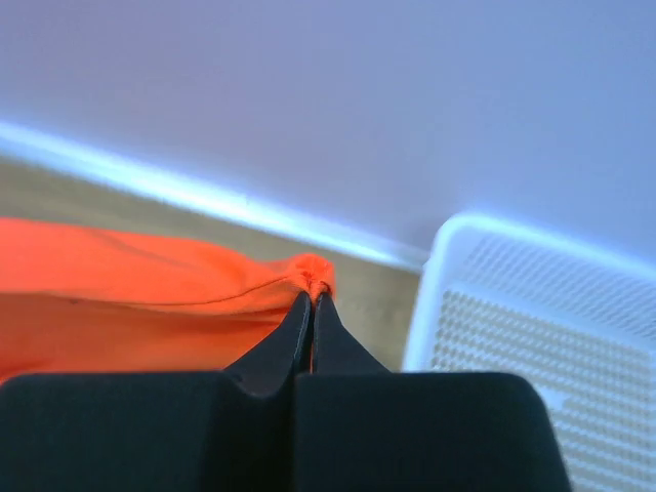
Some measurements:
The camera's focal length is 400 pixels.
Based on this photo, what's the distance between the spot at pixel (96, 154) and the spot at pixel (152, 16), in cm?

Approximately 25 cm

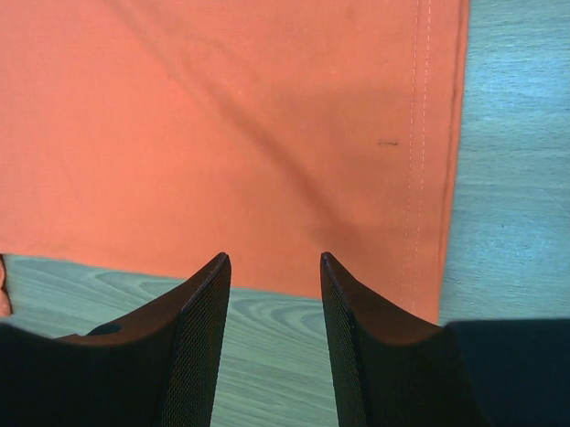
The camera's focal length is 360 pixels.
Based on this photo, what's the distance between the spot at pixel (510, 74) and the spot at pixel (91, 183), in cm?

Approximately 27 cm

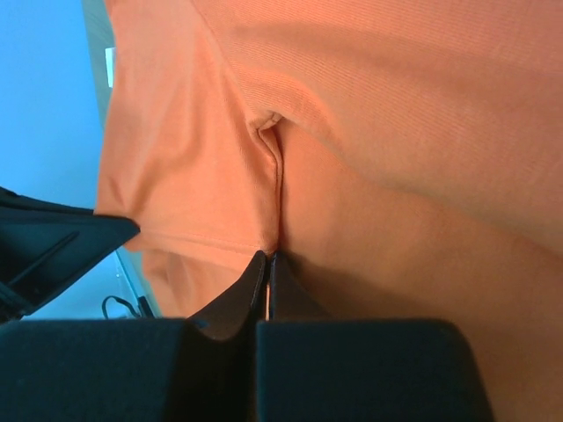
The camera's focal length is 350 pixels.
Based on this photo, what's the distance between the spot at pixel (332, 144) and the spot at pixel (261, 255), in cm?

Approximately 6 cm

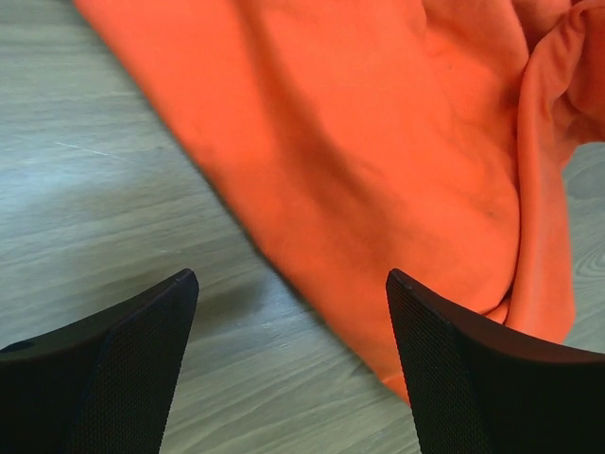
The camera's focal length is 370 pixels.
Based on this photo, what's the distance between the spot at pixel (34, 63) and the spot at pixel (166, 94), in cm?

Approximately 5 cm

